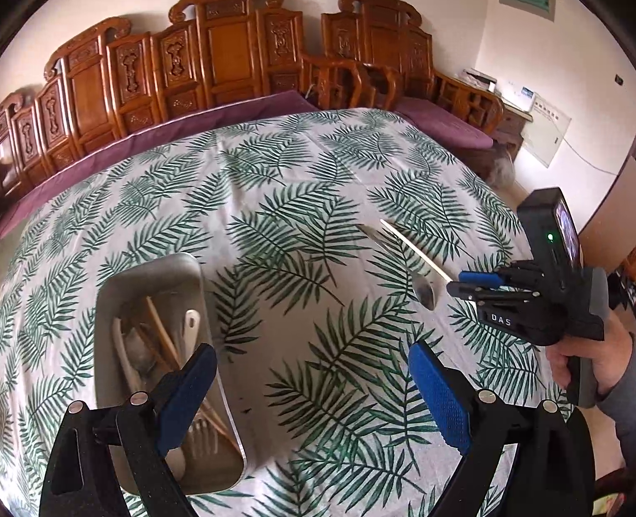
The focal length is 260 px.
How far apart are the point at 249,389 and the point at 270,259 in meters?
0.147

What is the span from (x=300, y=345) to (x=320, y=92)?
1.012 m

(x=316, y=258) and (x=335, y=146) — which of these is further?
(x=335, y=146)

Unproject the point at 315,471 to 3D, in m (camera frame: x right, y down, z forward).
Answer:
(-0.001, 0.176, 0.158)

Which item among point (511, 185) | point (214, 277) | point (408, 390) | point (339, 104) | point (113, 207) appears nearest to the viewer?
point (408, 390)

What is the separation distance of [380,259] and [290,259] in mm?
107

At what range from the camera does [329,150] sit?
460 mm

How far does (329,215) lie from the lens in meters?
0.343

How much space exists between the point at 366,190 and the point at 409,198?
7.1 centimetres

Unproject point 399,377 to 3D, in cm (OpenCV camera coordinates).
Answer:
(7.8, 11.1, 21.4)

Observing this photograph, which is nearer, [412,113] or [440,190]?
[440,190]

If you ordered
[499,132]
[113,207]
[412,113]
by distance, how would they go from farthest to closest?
[499,132] > [412,113] > [113,207]

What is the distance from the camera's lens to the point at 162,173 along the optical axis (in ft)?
1.334

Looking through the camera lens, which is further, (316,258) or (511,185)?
(511,185)

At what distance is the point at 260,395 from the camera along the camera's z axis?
0.197m

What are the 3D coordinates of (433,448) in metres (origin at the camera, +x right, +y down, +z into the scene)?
(0.107, 0.171, 0.168)

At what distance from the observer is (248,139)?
48.6 cm

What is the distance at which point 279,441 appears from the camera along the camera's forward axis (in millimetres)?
172

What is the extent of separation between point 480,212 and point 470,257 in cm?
12.6

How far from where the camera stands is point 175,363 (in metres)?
0.198

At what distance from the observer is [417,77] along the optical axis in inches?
45.70

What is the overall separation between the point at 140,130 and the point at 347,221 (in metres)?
1.159

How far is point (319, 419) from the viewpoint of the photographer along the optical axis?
0.188 metres
